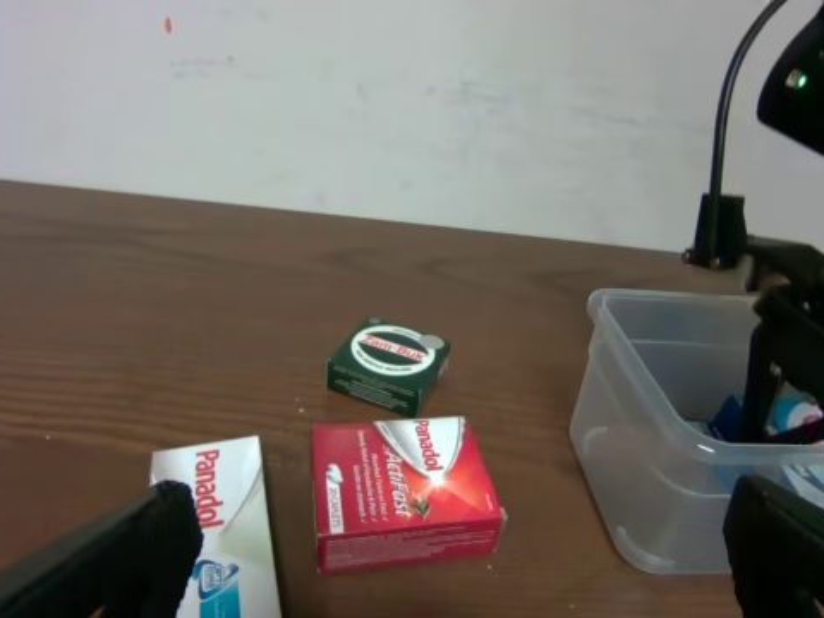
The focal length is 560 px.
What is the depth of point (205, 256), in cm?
49.5
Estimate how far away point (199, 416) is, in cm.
33.1
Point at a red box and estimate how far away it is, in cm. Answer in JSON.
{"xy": [407, 508], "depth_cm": 26.1}
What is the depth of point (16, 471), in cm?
28.1
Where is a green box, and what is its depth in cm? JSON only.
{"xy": [385, 368], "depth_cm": 35.7}
